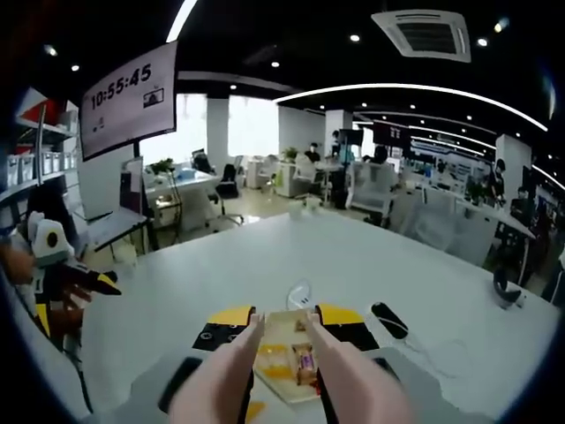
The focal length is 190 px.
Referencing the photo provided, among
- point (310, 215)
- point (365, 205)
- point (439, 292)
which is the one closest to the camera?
point (439, 292)

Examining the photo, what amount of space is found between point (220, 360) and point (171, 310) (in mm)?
391

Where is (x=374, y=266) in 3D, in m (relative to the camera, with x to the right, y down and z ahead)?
(0.275, 0.147, 0.522)

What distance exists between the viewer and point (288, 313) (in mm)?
333

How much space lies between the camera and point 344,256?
568 mm

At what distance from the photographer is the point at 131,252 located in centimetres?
47.1

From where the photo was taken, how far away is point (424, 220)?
67.4 cm

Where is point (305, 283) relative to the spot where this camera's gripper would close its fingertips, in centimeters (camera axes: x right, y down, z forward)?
(3.7, 10.8, 32.6)

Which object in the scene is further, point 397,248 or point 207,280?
point 397,248

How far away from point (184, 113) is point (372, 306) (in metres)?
4.852

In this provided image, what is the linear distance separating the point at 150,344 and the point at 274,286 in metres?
0.325

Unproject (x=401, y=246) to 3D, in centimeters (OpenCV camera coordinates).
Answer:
(45.6, 10.8, 63.6)

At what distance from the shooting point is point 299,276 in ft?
1.557

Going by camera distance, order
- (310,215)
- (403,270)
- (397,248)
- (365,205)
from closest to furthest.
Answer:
(403,270), (397,248), (310,215), (365,205)

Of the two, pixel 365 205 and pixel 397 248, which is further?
pixel 365 205

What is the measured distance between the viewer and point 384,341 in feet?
0.931

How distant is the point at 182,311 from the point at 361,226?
0.732 meters

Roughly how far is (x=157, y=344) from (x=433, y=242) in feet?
3.291

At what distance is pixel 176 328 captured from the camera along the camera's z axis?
285 mm

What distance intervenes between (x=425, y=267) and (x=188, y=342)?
2.375 ft

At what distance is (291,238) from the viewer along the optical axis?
0.653 meters

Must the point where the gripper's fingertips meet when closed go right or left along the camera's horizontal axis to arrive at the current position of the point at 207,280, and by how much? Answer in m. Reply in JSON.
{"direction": "left", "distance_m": 0.210}

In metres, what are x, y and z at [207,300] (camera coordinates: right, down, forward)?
(-0.177, 0.186, 0.370)

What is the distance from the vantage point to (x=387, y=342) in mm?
280

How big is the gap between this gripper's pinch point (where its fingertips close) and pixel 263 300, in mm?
302

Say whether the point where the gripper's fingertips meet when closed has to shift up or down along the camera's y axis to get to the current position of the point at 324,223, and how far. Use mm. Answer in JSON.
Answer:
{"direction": "up", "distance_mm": 34}

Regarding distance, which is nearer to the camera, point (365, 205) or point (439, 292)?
point (439, 292)
